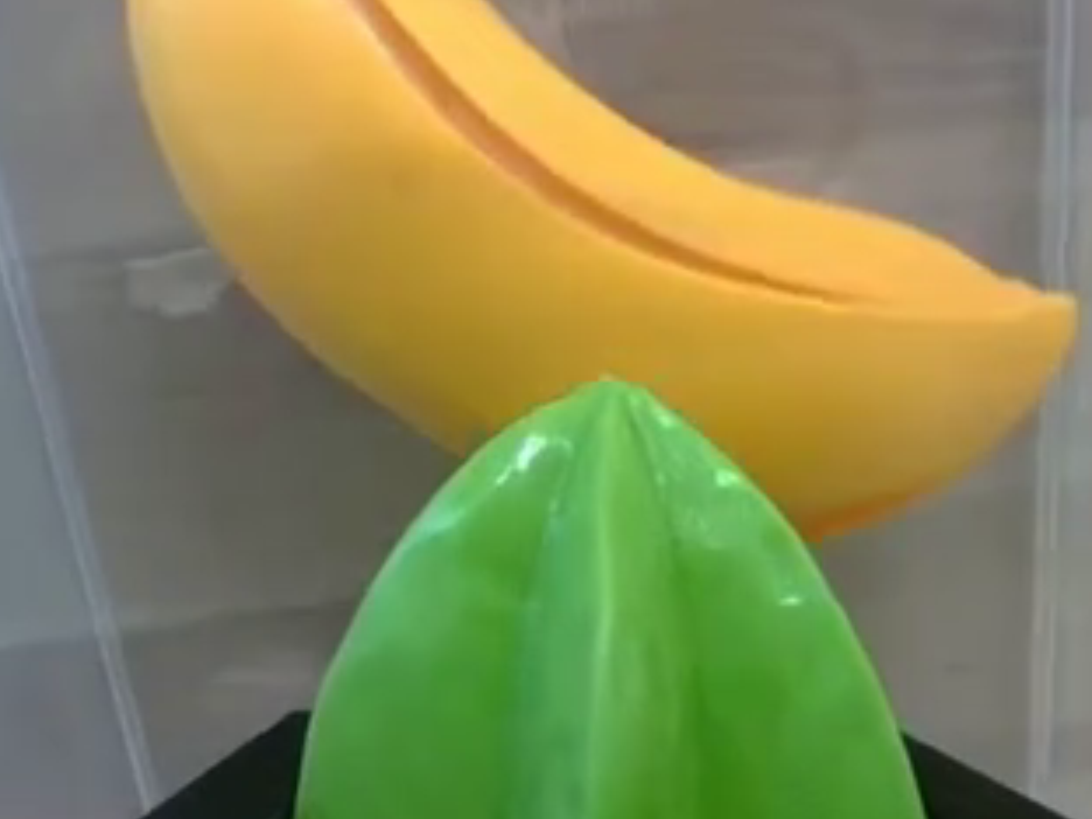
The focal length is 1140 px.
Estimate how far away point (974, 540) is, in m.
0.147
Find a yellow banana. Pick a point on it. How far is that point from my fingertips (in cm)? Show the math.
Where the fingertips would meet: pixel (600, 773), depth ≈ 11.0 cm
Yellow banana: pixel (558, 215), depth ≈ 9.1 cm
Forward = object depth - fingertip depth = 9.1 - 11.0 = -1.9 cm
Right of the fingertips ≈ -0.5 cm
Down from the fingertips ≈ -4.8 cm
Straight-line distance = √(forward² + right² + down²) = √((-1.9)² + (-0.5)² + (-4.8)²) = 5.2 cm
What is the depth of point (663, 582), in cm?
8.0
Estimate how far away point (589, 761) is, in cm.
7.5
